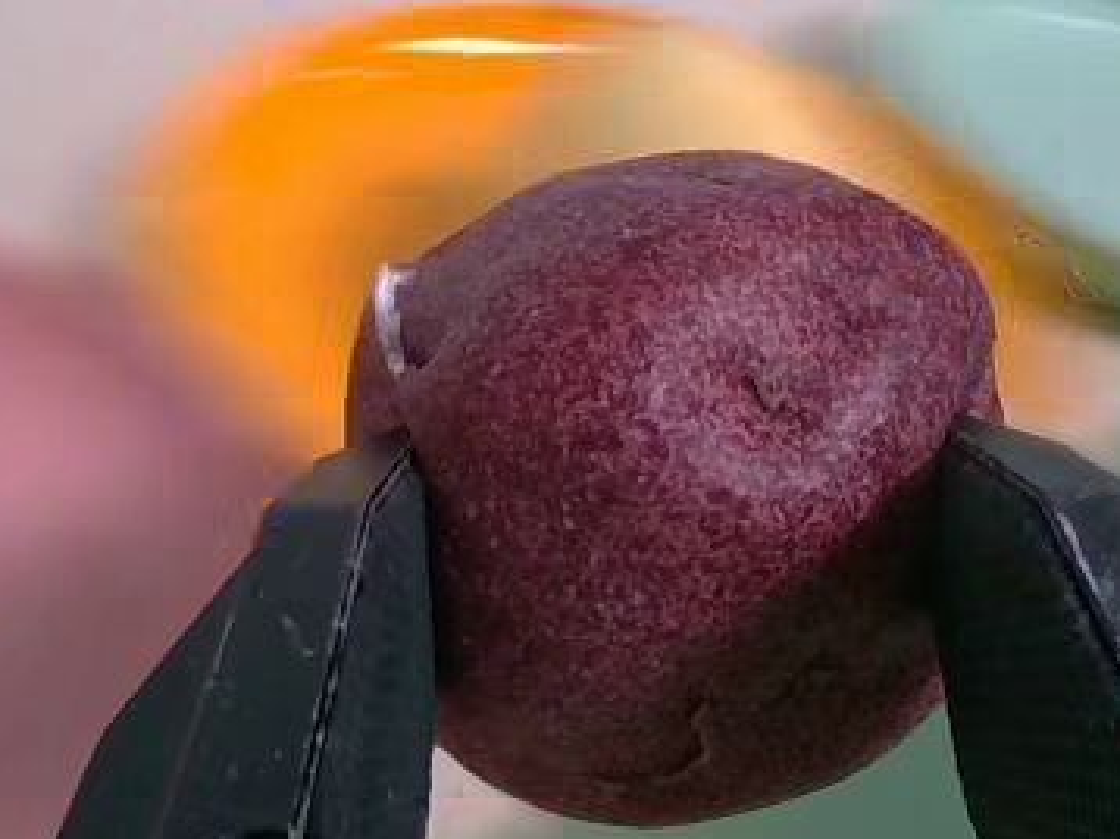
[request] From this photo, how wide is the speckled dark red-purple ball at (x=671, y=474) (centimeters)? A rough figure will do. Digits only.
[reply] 5
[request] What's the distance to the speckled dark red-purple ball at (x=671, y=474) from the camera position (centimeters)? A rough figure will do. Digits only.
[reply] 9
